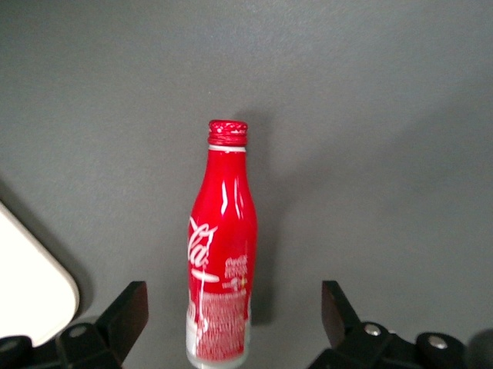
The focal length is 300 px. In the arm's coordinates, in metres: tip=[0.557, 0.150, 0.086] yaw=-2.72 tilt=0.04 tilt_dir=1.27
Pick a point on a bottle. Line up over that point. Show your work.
Bottle: pixel (222, 257)
Where the gripper would land: (235, 264)
Offset right in the image ≈ -0.008 m
Offset up in the image ≈ 0.005 m
Image right, in the arm's axes = (cos(yaw), sin(yaw)) = (cos(-2.72), sin(-2.72)) = (-0.912, -0.409)
Image up, in the arm's axes = (-sin(yaw), cos(yaw)) = (0.409, -0.912)
Move = offset right × image right + offset up × image up = -0.008 × (-0.912, -0.409) + 0.005 × (0.409, -0.912) = (0.009, -0.001) m
Goal = tip + move = (0.557, 0.150) + (0.009, -0.001) = (0.566, 0.149) m
Distance to move = √(0.009² + (-0.001)²) = 0.009 m
Lined up to begin with (within 0.02 m)? 0.009 < 0.02, so yes
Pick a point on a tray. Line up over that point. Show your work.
Tray: pixel (31, 286)
Where the gripper would land: (235, 264)
Offset right in the image ≈ -0.182 m
Offset up in the image ≈ -0.046 m
Image right, in the arm's axes = (cos(yaw), sin(yaw)) = (cos(-2.72), sin(-2.72)) = (-0.912, -0.409)
Image up, in the arm's axes = (-sin(yaw), cos(yaw)) = (0.409, -0.912)
Move = offset right × image right + offset up × image up = -0.182 × (-0.912, -0.409) + (-0.046) × (0.409, -0.912) = (0.147, 0.116) m
Goal = tip + move = (0.557, 0.150) + (0.147, 0.116) = (0.704, 0.266) m
Distance to move = √(0.147² + 0.116²) = 0.187 m
Lined up to begin with (within 0.02 m)? 0.187 ≥ 0.02, so no
